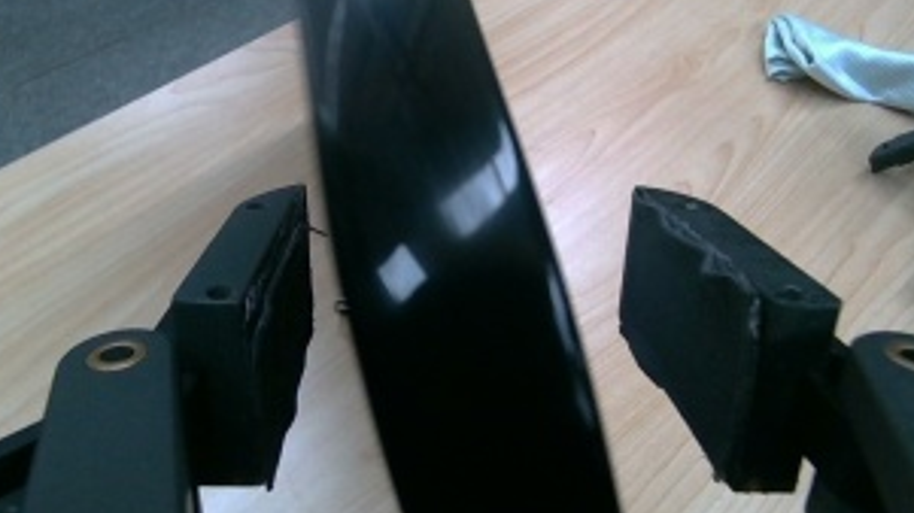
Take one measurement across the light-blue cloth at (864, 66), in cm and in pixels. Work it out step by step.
Physical size ~ 3.4 cm
Opposite edges: (857, 97), (869, 47)
Size in pixels = sqrt((869 - 857)**2 + (97 - 47)**2) = 51 px
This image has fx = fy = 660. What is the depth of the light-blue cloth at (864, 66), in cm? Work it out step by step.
Depth = focal length * physical size / size in pixels = 660 * 3.4 / 51 = 44.0 cm
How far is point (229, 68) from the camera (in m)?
0.415
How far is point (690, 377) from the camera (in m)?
0.085
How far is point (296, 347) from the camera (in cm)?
9.0
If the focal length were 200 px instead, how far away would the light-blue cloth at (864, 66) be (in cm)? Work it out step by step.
Depth = focal length * physical size / size in pixels = 200 * 3.4 / 51 = 13.3 cm
